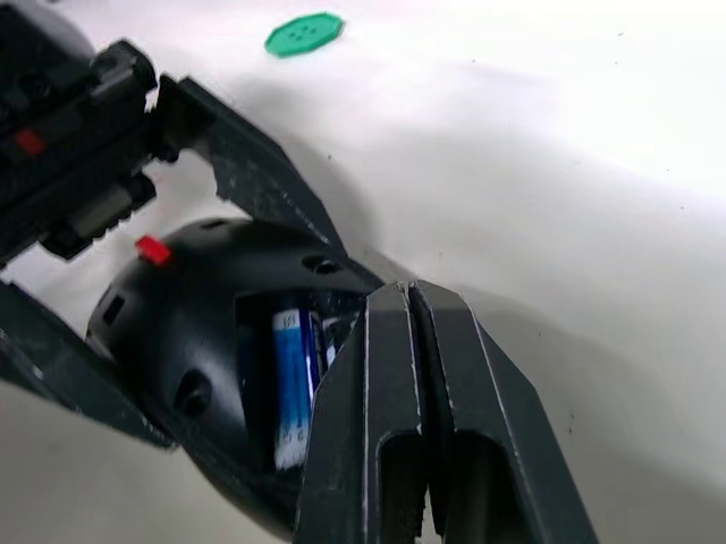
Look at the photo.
- Euclidean distance point <537, 346> to the blue battery at pixel <290, 385> (centimetres): 5.8
- Euclidean distance point <437, 247> to point <580, 265> (centimetres): 3.9
- Euclidean distance point <165, 322> to point <278, 339> (centimetres): 2.8
- Euclidean distance point <225, 168> to point <585, 340> (centimetres): 10.7
- point <437, 247> depth (centimetres): 12.9
- the blue battery at pixel <290, 385> z distance from camera (centimetres): 9.0
- camera range to point <537, 346> (centimetres): 10.3
